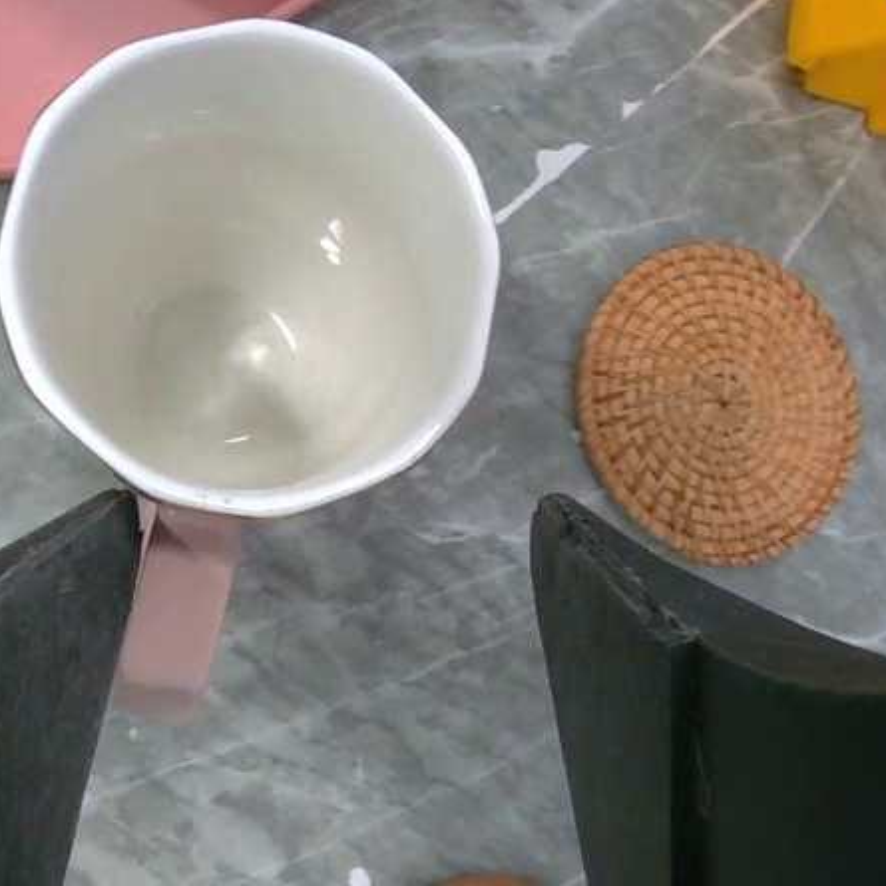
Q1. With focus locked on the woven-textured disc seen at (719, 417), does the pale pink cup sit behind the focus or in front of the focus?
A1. in front of the focus

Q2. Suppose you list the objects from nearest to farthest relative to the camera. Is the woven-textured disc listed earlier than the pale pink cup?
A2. no

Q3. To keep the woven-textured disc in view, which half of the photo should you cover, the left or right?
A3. left

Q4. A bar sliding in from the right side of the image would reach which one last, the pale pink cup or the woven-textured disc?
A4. the pale pink cup

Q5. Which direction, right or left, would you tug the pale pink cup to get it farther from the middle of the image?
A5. left

